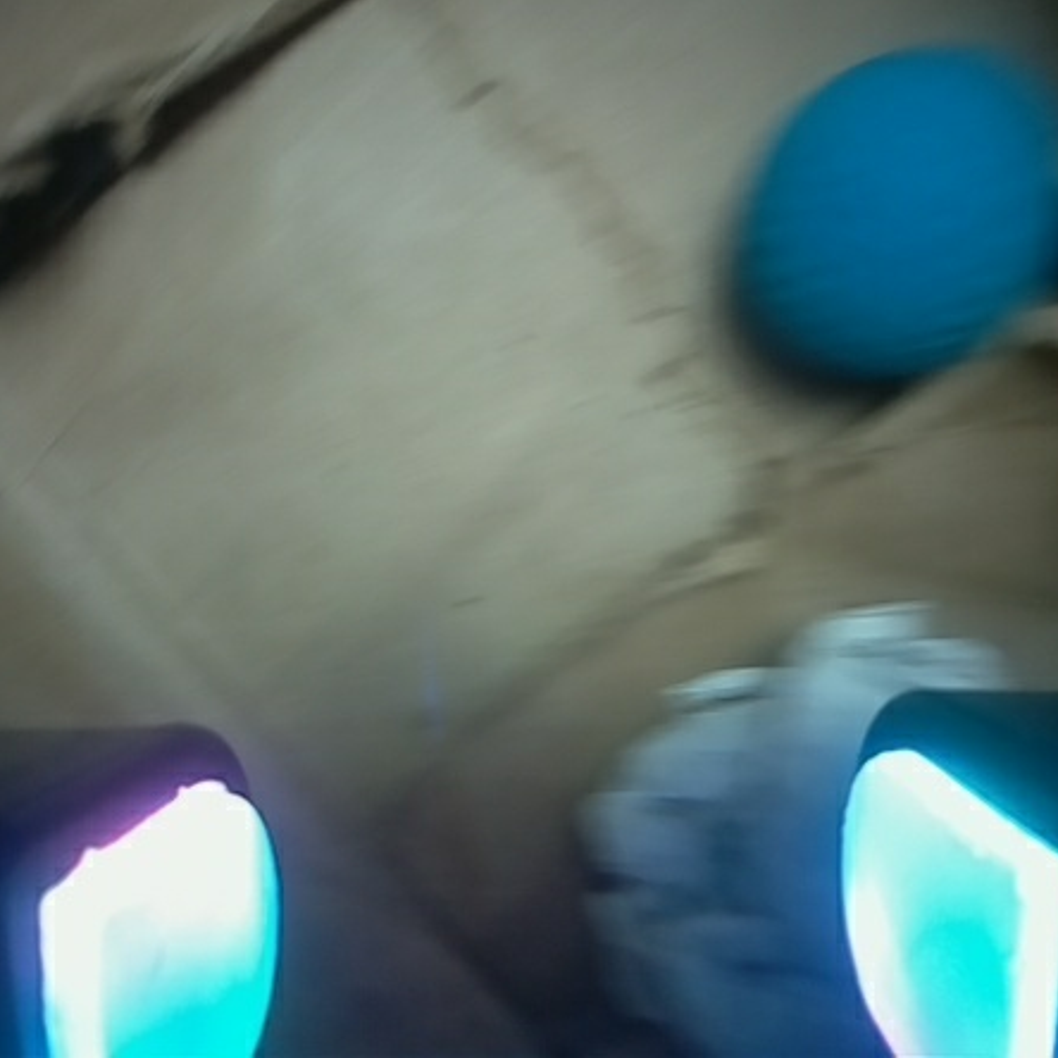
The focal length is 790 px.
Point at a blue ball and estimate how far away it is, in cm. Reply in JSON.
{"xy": [906, 210], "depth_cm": 8.8}
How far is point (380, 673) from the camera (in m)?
0.125
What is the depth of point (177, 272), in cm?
12.0
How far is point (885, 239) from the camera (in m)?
0.089
